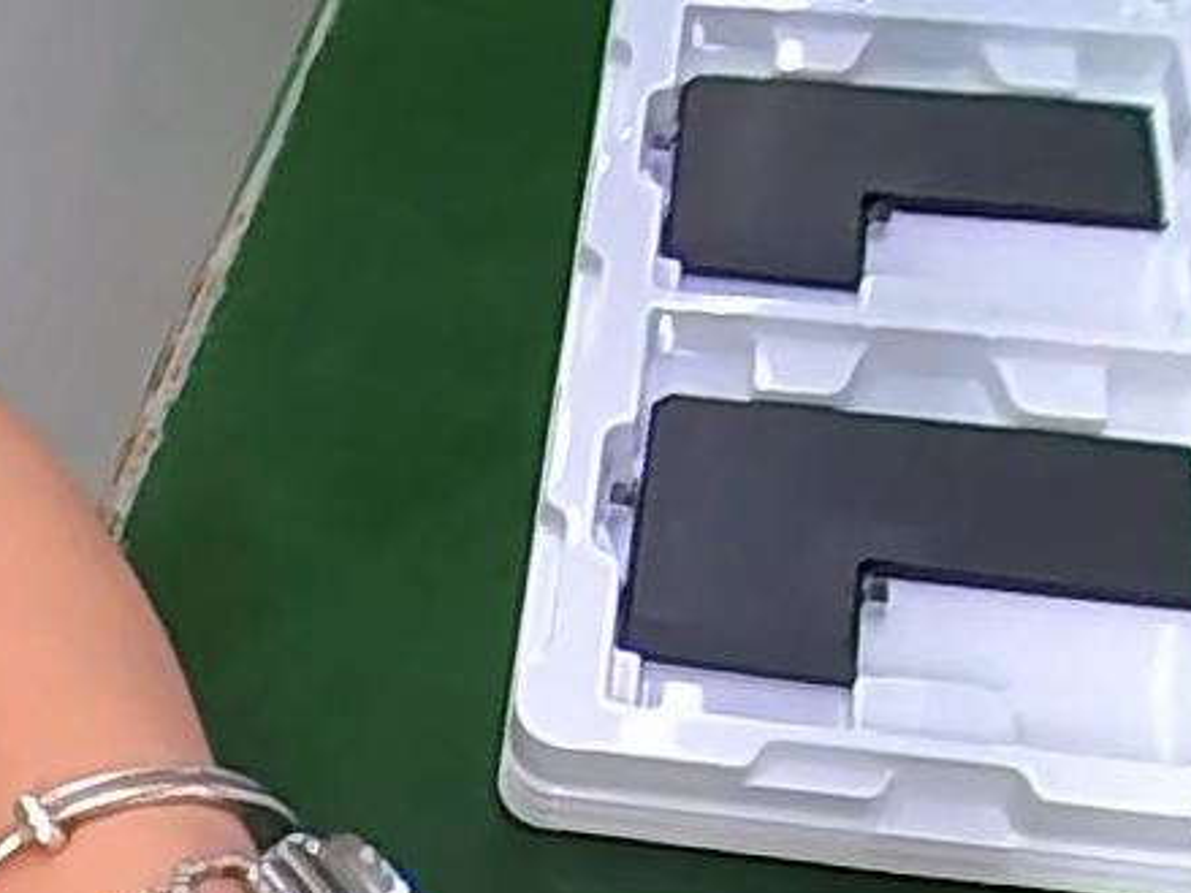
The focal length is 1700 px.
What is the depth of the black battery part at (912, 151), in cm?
37.5
